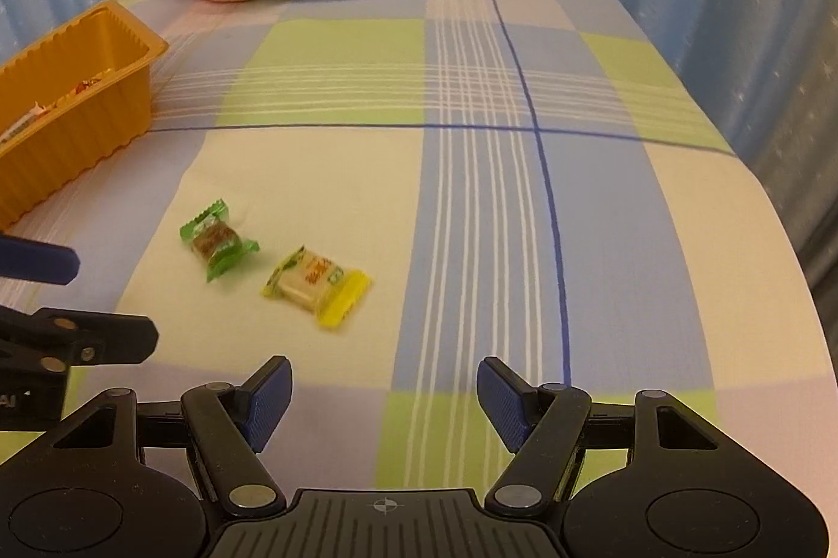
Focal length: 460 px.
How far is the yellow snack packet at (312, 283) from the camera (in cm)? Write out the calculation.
Physical span: about 4.0 cm
Endpoints: (278, 265), (354, 305)
Apparent span = sqrt((354 - 278)^2 + (305 - 265)^2) = 86 px
Distance = focal length * physical span / apparent span = 460 * 4.0 / 86 = 21.4 cm
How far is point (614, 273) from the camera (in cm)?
20.2
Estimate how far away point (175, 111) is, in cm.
31.1
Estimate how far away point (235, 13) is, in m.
0.431
